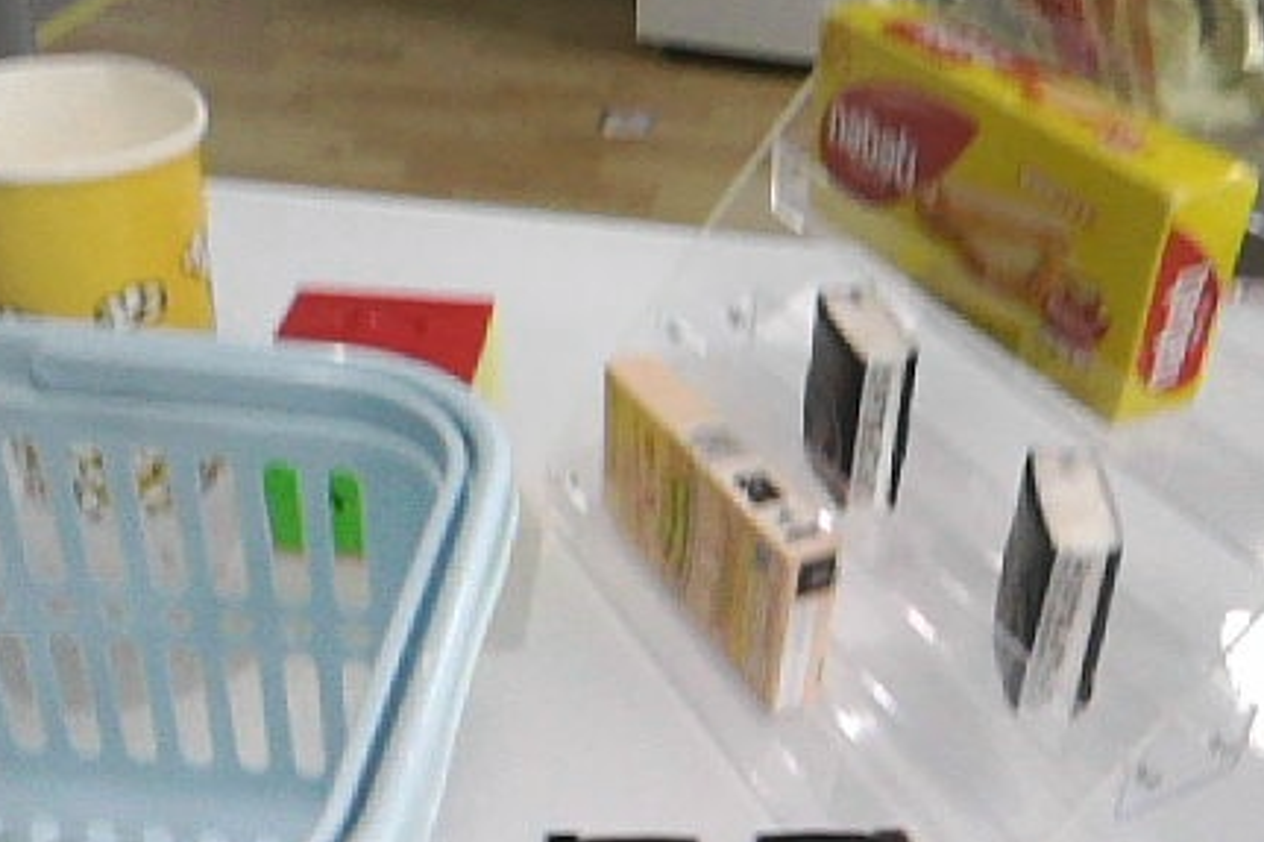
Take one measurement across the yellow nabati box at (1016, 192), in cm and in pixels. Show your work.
Real size ~ 8.8 cm
Endpoints: (959, 310), (1073, 79)
Apparent size = sqrt((1073 - 959)**2 + (310 - 79)**2) = 258 px
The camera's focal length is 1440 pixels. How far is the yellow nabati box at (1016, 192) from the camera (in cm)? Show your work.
Depth = focal length * real size / apparent size = 1440 * 8.8 / 258 = 49.1 cm
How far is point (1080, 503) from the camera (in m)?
0.442
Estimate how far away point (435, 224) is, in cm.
90.0
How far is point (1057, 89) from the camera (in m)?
0.493
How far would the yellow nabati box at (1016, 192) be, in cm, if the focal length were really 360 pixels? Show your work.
Depth = focal length * real size / apparent size = 360 * 8.8 / 258 = 12.3 cm
